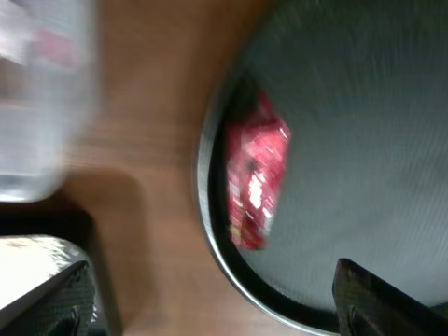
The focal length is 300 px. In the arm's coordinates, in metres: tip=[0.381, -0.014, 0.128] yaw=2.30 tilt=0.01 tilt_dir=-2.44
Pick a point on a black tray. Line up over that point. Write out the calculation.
Black tray: at (384, 74)
Going straight down, the gripper lands at: (214, 138)
Error right in the image ≈ 0.112 m
Error up in the image ≈ 0.042 m
Image right, in the arm's axes = (cos(yaw), sin(yaw)) = (cos(2.30), sin(2.30)) = (-0.666, 0.746)
Image up, in the arm's axes = (-sin(yaw), cos(yaw)) = (-0.746, -0.666)
Move = error right · image right + error up · image up = 0.112 · (-0.666, 0.746) + 0.042 · (-0.746, -0.666) = (-0.106, 0.056) m
New position = tip + move = (0.381, -0.014) + (-0.106, 0.056) = (0.275, 0.042) m
Length of the move = √((-0.106)² + 0.056²) = 0.120 m
Lined up already (within 0.02 m)? 0.120 ≥ 0.02, so no
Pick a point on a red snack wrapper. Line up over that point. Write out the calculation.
Red snack wrapper: at (259, 136)
Going straight down, the gripper lands at: (214, 138)
Error right in the image ≈ 0.026 m
Error up in the image ≈ 0.010 m
Image right, in the arm's axes = (cos(yaw), sin(yaw)) = (cos(2.30), sin(2.30)) = (-0.666, 0.746)
Image up, in the arm's axes = (-sin(yaw), cos(yaw)) = (-0.746, -0.666)
Move = error right · image right + error up · image up = 0.026 · (-0.666, 0.746) + 0.010 · (-0.746, -0.666) = (-0.025, 0.013) m
New position = tip + move = (0.381, -0.014) + (-0.025, 0.013) = (0.356, -0.001) m
Length of the move = √((-0.025)² + 0.013²) = 0.028 m
Lined up already (within 0.02 m)? 0.028 ≥ 0.02, so no
